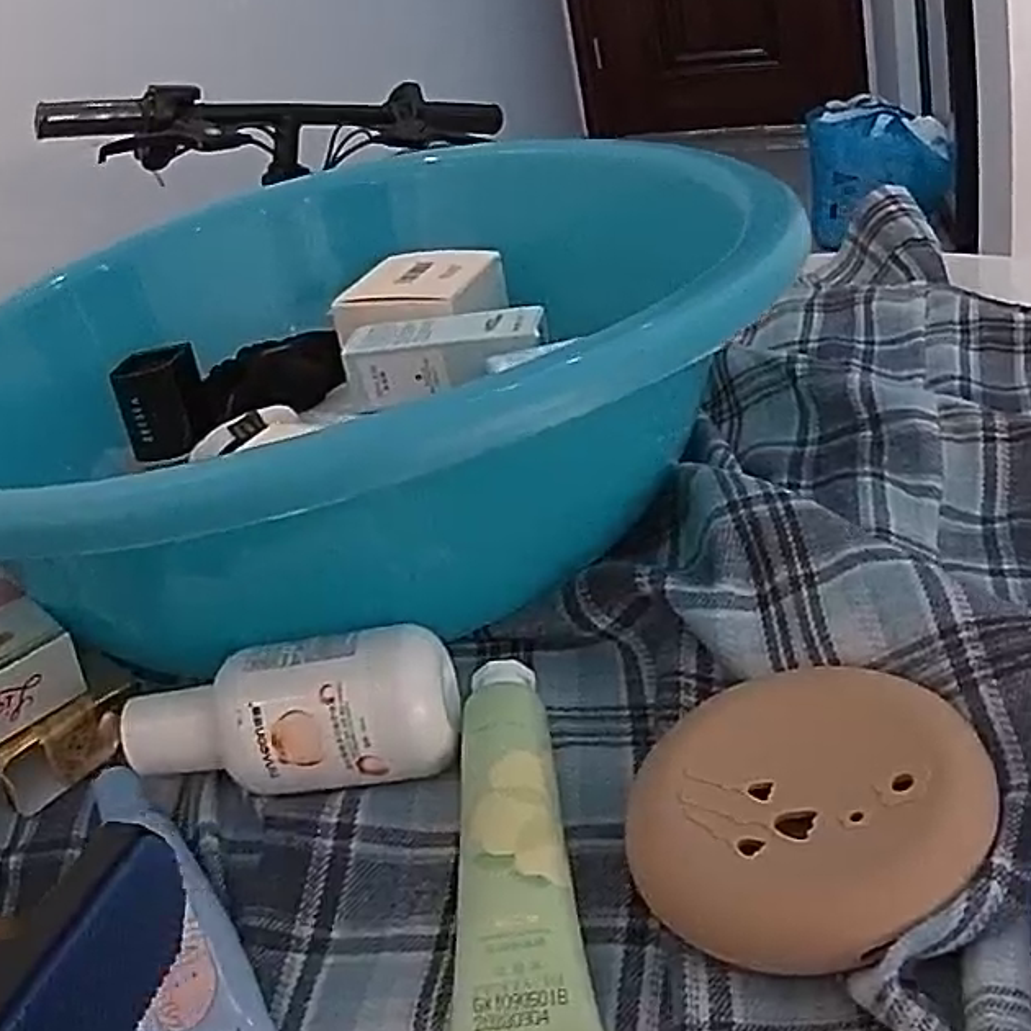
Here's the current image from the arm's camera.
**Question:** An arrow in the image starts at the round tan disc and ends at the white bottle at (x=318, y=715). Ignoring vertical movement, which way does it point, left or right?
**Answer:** left

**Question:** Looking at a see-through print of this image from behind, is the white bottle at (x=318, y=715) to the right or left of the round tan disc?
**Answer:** right

